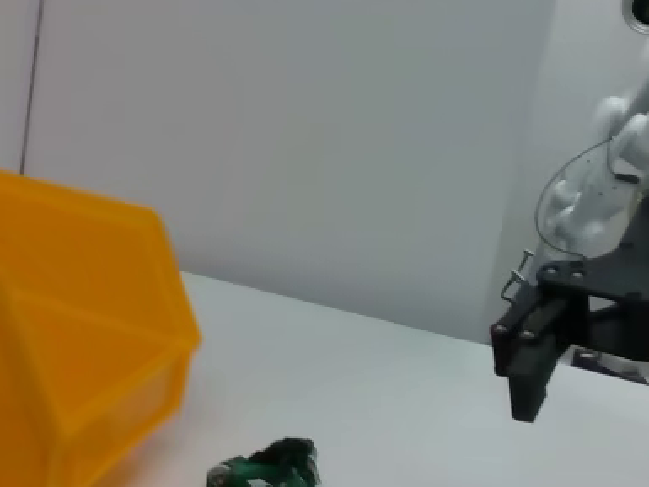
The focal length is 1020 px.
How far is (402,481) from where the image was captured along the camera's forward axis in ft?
1.80

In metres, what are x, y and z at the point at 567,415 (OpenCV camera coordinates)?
(0.157, 0.111, 0.682)

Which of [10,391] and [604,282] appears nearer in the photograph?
[10,391]

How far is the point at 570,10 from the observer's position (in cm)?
220.0

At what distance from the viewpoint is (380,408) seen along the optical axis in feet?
2.08

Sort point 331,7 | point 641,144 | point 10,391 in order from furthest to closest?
1. point 641,144
2. point 331,7
3. point 10,391

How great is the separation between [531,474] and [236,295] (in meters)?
0.28

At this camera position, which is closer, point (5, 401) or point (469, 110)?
point (5, 401)

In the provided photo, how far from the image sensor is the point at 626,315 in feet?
1.45

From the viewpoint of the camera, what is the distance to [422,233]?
809mm

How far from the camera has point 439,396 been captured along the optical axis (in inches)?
26.35

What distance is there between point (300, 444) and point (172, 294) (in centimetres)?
9.6

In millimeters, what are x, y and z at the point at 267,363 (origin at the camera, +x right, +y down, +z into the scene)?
(-37, 78, 671)

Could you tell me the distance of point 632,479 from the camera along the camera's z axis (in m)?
0.61

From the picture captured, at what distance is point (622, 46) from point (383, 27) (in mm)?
1577

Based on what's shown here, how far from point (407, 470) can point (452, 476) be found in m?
0.03

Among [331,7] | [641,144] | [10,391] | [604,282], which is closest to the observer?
[10,391]

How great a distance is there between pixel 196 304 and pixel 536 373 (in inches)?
14.28

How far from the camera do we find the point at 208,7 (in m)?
0.79

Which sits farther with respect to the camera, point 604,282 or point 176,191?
point 176,191

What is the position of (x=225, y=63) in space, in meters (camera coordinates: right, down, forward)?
(-0.077, -0.141, 0.793)

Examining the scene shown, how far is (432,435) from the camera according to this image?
61.2cm

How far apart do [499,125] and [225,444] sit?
0.36 m
